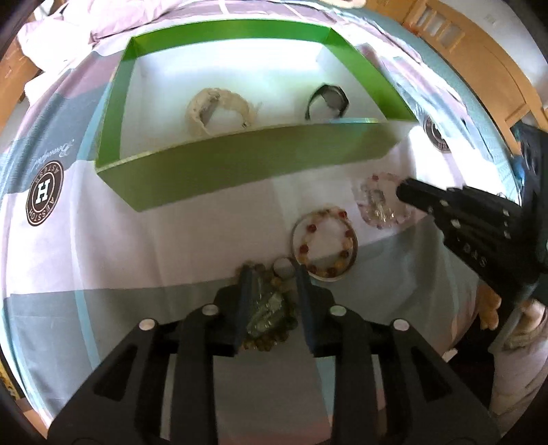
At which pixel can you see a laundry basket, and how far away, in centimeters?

I'd need a view that shows the laundry basket, and this one doesn't.

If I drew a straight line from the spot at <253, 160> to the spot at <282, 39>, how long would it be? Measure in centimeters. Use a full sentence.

The straight-line distance between the spot at <253, 160> and the spot at <282, 39> is 22.1 cm.

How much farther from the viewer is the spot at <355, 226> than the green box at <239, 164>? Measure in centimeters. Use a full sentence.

In this image, the spot at <355, 226> is behind the green box at <239, 164> by roughly 4.4 cm.

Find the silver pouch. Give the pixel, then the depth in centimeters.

I don't see the silver pouch anywhere in the frame.

